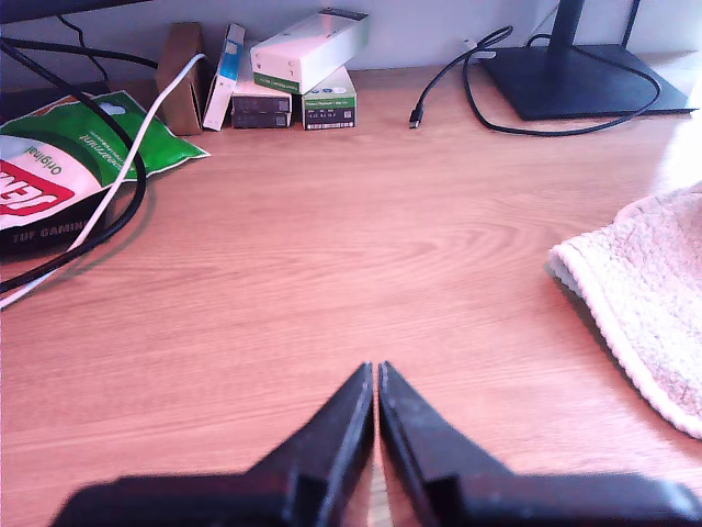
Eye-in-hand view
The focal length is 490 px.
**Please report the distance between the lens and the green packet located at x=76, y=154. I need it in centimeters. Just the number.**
40.5

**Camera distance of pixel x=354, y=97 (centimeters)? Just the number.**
47.4

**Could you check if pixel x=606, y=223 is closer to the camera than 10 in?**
No

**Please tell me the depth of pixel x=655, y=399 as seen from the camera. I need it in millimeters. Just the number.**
264

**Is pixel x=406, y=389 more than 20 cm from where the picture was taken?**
No

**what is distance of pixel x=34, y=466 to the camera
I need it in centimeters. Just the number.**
24.6

